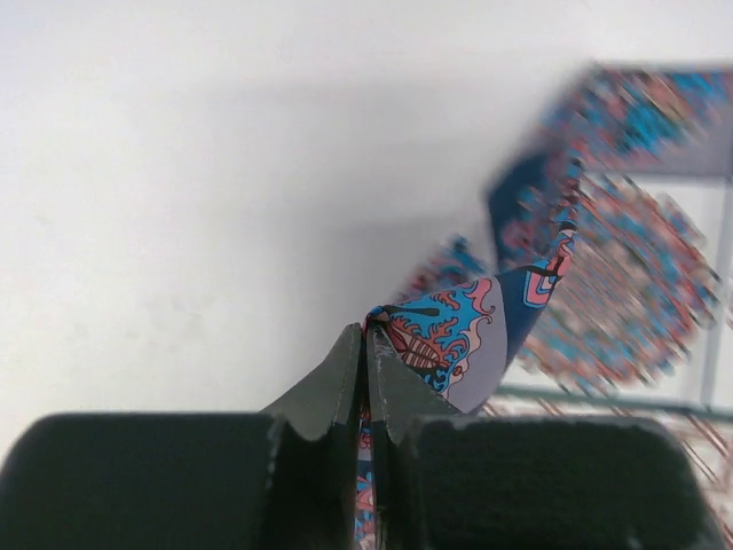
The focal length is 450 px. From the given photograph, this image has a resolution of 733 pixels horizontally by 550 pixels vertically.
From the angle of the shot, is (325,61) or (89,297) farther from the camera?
(89,297)

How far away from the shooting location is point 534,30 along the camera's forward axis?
0.227 m

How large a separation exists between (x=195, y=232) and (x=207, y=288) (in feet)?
0.112

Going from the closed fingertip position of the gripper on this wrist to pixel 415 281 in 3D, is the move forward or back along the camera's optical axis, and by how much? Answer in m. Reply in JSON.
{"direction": "forward", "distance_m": 0.097}

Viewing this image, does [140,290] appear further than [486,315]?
Yes

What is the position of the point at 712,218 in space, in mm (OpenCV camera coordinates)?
(170, -32, 219)

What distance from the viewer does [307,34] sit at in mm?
248

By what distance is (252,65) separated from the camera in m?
0.254

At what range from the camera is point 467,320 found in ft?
0.484

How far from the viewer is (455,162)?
238 mm

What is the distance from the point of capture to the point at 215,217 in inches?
10.42

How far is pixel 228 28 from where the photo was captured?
0.255m

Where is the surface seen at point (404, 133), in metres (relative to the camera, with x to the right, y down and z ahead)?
(0.019, -0.080, 0.242)

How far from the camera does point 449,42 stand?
0.770 feet

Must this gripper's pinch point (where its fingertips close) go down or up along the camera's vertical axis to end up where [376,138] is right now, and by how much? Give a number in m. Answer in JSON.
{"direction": "up", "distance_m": 0.096}

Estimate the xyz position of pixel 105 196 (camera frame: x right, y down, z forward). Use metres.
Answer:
(-0.164, -0.053, 0.277)

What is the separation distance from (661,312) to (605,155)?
84 mm

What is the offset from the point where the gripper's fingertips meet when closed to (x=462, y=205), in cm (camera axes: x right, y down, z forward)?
(5.1, -5.8, 9.0)

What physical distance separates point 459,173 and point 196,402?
207mm

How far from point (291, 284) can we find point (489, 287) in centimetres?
13.9

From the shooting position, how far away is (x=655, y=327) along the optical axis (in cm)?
22.7

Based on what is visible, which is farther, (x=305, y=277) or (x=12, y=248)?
(x=12, y=248)

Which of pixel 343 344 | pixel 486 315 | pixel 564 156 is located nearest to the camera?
pixel 343 344

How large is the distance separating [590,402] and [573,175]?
11.8 centimetres

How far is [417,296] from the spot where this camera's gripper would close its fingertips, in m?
0.101

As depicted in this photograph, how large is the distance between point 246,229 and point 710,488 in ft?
0.929

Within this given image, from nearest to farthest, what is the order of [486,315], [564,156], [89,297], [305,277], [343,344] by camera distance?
1. [343,344]
2. [486,315]
3. [564,156]
4. [305,277]
5. [89,297]
